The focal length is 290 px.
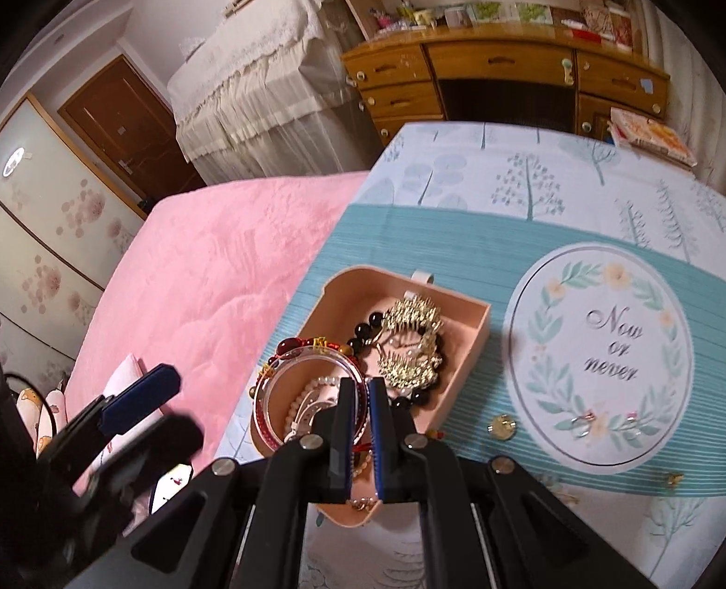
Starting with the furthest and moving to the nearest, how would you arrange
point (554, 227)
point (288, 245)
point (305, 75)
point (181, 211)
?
point (181, 211) > point (305, 75) > point (288, 245) > point (554, 227)

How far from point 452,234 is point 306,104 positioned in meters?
1.09

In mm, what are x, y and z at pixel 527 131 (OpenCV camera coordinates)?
(243, -246, 319)

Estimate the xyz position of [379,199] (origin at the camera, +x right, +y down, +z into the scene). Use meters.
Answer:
(0.021, -0.122, 0.349)

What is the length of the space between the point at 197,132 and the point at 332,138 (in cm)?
108.5

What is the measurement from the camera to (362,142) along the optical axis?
3.920 feet

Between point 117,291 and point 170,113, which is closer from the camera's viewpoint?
point 117,291

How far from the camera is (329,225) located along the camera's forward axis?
55.5 centimetres

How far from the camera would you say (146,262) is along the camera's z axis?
98.6 centimetres

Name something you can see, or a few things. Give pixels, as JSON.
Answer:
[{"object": "pink tray", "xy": [471, 335]}, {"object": "red cord bracelet", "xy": [309, 363]}]

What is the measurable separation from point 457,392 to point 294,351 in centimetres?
12.4

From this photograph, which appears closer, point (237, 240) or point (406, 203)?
point (406, 203)

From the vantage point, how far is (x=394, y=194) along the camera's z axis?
343 mm

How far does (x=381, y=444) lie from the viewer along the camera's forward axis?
76mm

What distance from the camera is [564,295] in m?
0.20

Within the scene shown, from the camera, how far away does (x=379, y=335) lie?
0.24 m

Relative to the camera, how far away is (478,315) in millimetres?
192

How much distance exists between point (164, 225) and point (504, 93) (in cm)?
153.0
